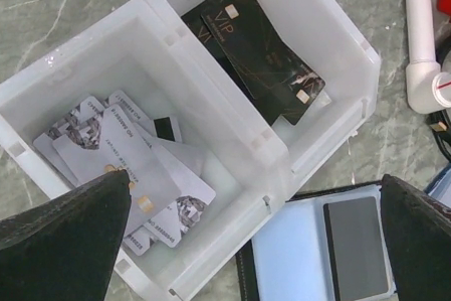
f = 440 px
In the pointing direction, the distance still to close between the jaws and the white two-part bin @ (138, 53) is 17 cm.
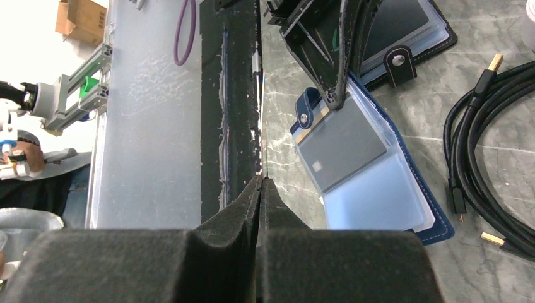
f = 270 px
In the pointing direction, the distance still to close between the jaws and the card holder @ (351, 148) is 7 cm.
